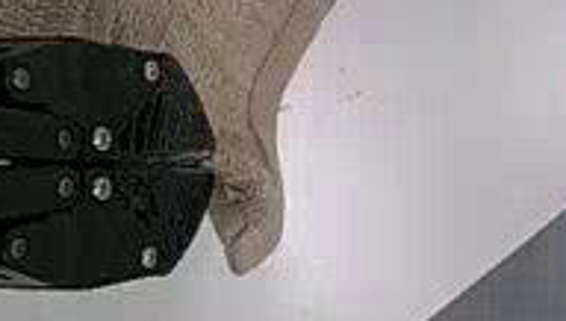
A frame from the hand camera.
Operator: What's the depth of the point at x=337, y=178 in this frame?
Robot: 31 centimetres
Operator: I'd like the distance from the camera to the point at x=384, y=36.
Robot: 32 centimetres
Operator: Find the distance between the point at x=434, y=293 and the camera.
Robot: 36 centimetres
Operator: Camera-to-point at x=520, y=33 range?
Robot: 41 centimetres
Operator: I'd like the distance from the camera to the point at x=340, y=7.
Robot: 30 centimetres
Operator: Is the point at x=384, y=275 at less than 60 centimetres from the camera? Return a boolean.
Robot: true
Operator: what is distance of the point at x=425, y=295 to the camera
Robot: 35 centimetres
